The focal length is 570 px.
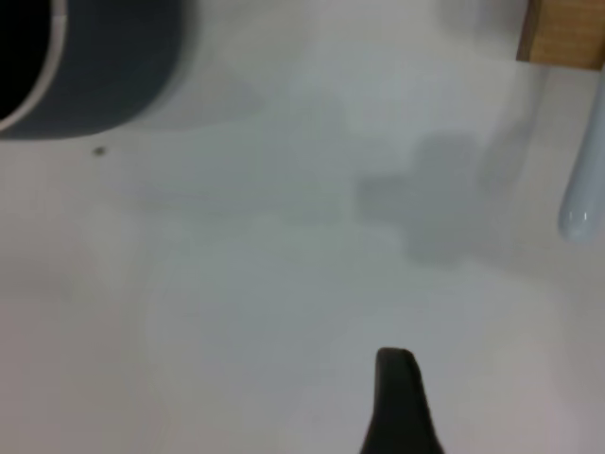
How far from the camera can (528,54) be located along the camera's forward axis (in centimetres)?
21.1

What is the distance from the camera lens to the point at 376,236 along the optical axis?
10.71 inches

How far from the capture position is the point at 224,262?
11.46 inches

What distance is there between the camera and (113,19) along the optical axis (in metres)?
0.198

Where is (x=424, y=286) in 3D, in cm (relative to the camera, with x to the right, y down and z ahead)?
(6.0, 2.6, 27.3)

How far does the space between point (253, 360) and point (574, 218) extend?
6.71 inches

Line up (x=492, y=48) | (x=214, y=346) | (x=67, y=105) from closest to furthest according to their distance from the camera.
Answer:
1. (x=67, y=105)
2. (x=492, y=48)
3. (x=214, y=346)

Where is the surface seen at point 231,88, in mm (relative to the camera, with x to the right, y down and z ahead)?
(-31, -67, 270)

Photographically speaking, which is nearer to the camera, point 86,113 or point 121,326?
point 86,113

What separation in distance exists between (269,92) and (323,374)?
143 mm

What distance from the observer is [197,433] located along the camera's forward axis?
0.321 m

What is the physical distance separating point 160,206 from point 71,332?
93 millimetres

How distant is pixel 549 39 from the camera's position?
0.685ft

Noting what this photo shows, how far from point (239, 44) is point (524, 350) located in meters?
0.194

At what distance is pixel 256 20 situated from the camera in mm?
260

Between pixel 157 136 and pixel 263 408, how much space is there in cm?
15.2

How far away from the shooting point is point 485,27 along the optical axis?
24.2cm

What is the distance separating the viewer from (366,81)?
0.257 metres

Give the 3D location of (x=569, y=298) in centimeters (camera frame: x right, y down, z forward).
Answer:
(12.2, 3.0, 26.1)

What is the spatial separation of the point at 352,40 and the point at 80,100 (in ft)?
0.387

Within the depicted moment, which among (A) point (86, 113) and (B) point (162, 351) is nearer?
(A) point (86, 113)

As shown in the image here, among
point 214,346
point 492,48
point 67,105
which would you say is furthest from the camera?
point 214,346

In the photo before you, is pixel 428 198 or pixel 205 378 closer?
pixel 428 198
